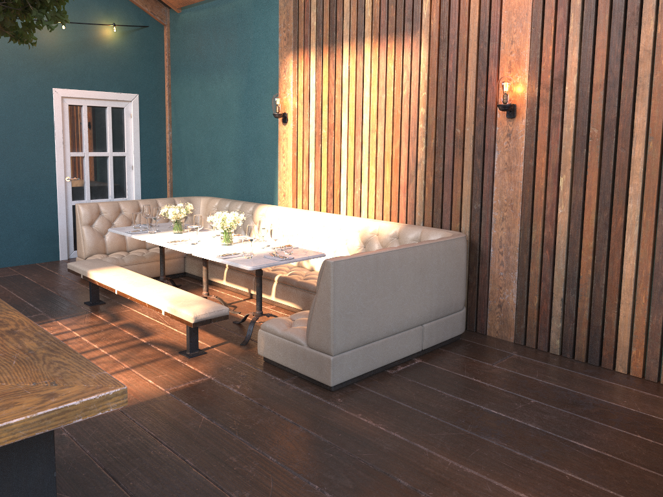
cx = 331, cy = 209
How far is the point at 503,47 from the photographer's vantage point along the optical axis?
4.50m

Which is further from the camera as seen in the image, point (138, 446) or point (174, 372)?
point (174, 372)

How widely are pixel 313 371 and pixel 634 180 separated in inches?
98.5

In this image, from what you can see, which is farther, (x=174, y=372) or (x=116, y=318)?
(x=116, y=318)

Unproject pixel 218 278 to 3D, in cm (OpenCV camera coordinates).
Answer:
(-122, 74, 616)

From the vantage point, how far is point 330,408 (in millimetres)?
3426

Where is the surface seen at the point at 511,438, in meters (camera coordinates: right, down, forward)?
(0.97, 1.24, 3.11)

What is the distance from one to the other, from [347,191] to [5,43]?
14.8 feet

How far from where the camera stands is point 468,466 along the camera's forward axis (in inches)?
111

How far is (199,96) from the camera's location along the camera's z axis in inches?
305

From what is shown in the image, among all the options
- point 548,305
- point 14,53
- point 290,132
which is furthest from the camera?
point 14,53

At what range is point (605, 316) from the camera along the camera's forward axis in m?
4.08

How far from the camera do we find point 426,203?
5114 millimetres

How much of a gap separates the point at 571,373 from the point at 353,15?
3.72 metres

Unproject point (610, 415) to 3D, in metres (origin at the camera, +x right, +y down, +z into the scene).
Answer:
(1.65, 1.22, 3.39)

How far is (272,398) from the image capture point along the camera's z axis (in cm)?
355

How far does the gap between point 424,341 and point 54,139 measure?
551 cm

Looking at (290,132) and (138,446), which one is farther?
(290,132)

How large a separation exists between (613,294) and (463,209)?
1.33 meters

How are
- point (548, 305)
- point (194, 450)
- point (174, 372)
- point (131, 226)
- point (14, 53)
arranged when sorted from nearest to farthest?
point (194, 450)
point (174, 372)
point (548, 305)
point (131, 226)
point (14, 53)

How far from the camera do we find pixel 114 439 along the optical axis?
304cm

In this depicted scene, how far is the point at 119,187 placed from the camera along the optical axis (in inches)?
315

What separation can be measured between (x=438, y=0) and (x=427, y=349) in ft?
9.51
